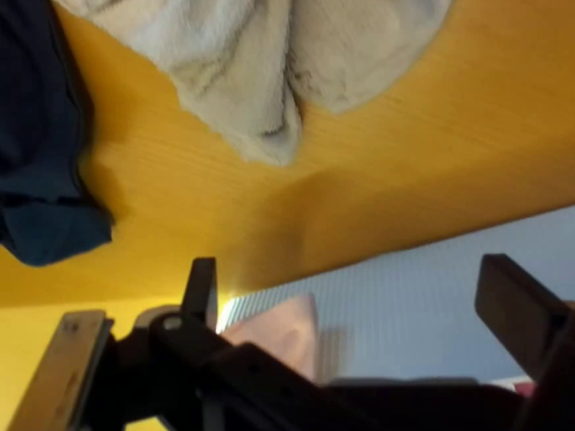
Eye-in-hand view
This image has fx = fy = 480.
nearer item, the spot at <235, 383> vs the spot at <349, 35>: the spot at <235, 383>
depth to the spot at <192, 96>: 367mm
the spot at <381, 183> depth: 412mm
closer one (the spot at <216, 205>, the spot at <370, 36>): the spot at <370, 36>
